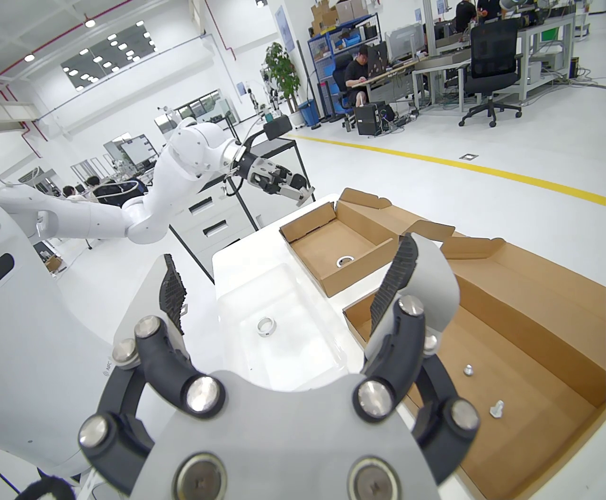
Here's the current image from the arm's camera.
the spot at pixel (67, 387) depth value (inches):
13.0
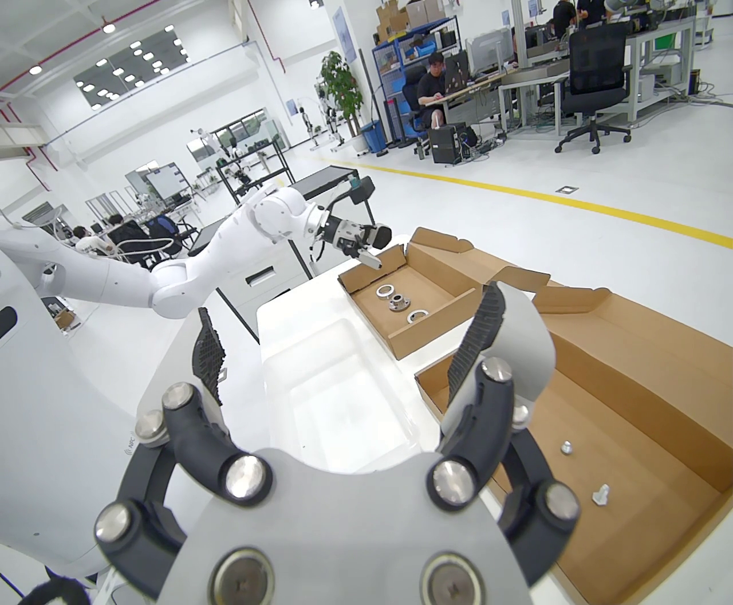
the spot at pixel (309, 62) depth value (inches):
212.4
